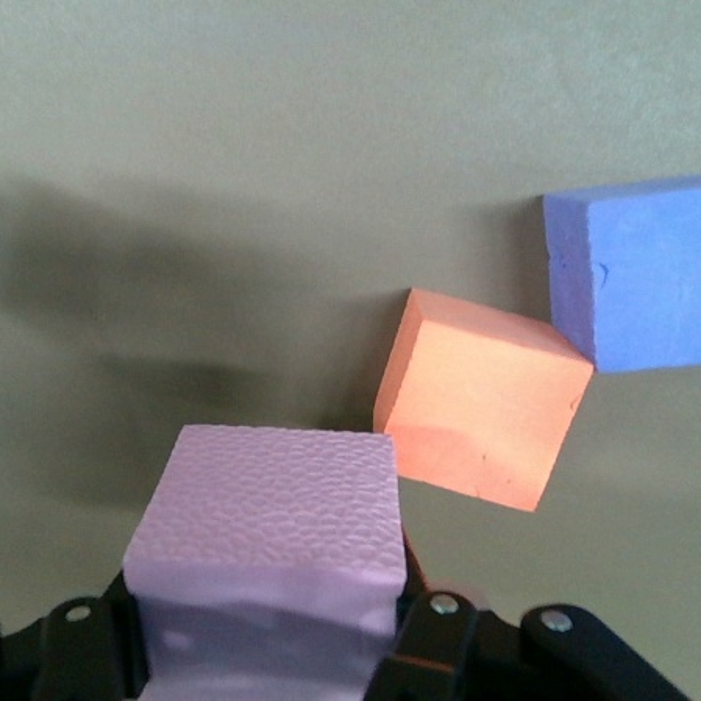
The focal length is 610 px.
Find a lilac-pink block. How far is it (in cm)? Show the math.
Location: (267, 572)
Opposite edges: (124, 563), (405, 563)
Span in the image = 405 - 124 = 281 px
Real span ≈ 5.5 cm
Depth = focal length * real span / span in the image = 610 * 5.5 / 281 = 11.9 cm
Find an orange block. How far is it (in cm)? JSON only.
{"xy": [481, 389], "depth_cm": 20.6}
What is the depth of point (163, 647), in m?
0.122
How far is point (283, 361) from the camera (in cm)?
27.5
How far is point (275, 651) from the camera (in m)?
0.120
